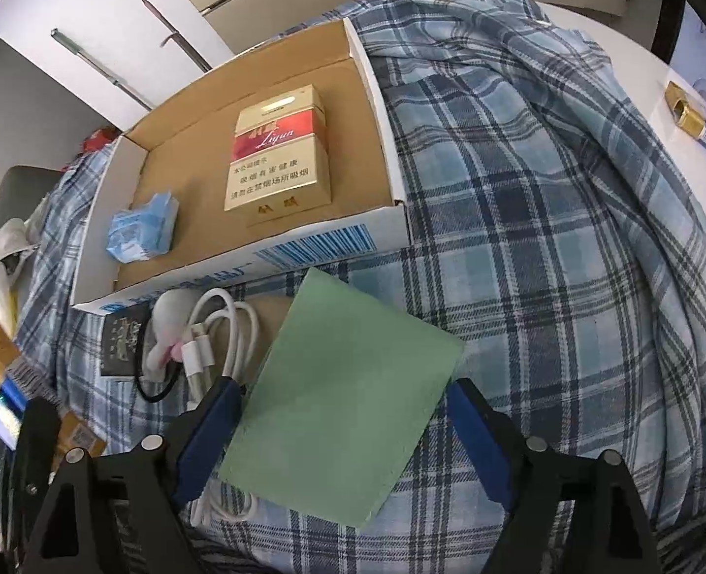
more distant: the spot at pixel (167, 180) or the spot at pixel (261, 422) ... spot at pixel (167, 180)
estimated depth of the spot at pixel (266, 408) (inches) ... 4.0
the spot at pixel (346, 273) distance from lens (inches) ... 5.8
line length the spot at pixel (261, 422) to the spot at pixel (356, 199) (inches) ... 4.6
